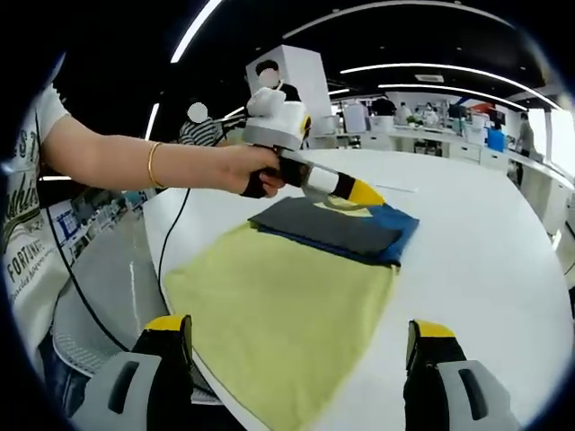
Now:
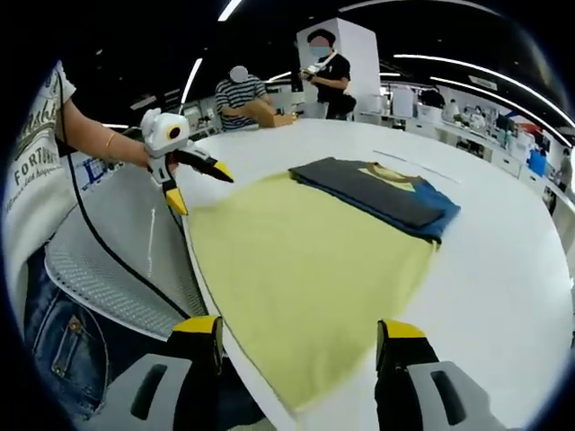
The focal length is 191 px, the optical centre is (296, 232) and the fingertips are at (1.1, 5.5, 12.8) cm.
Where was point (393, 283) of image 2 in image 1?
[357, 317]
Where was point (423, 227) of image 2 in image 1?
[381, 253]
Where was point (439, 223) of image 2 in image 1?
[398, 244]
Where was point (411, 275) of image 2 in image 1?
[373, 305]
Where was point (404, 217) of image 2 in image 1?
[362, 248]
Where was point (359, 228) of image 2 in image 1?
[320, 268]
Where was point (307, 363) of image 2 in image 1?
[291, 399]
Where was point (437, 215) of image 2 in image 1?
[394, 237]
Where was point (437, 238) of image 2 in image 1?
[395, 262]
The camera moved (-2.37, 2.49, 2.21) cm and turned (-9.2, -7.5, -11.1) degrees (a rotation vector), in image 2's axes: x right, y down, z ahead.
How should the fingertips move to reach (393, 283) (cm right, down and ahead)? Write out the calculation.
Same point in image 1: (357, 317)
Lens distortion: too large to triangulate
Depth ≈ 17.4 cm
Right of the camera ≈ 10.1 cm
Down from the camera ≈ 5.3 cm
From the fingertips = (right, down, depth) - fingertips = (10.1, 5.3, 17.4) - (1.1, 5.5, 12.8) = (9.0, -0.2, 4.6) cm
Between the fingers? no
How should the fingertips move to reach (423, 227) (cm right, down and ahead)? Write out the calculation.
Same point in image 1: (381, 253)
Lens distortion: too large to triangulate
Depth ≈ 22.7 cm
Right of the camera ≈ 18.0 cm
Down from the camera ≈ -0.7 cm
From the fingertips = (right, down, depth) - fingertips = (18.0, -0.7, 22.7) - (1.1, 5.5, 12.8) = (16.9, -6.2, 9.9) cm
Between the fingers? no
